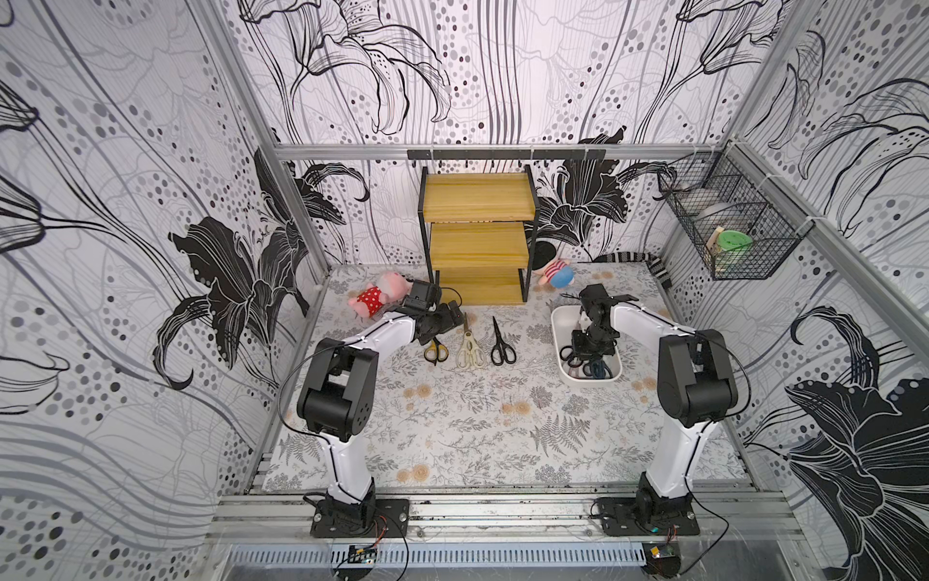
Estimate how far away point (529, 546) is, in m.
0.72
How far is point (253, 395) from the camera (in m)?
0.90
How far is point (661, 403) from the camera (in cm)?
57.1
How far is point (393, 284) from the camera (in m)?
1.09
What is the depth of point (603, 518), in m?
0.74
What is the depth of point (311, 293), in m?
1.22
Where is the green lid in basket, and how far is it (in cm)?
(727, 240), 81.0 cm
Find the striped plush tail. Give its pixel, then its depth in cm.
(654, 262), 123.4 cm
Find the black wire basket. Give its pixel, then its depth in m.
(734, 215), 0.801 m
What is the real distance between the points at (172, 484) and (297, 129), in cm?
82.9
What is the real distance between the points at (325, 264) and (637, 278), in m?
1.08
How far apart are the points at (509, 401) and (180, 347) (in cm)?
72.1
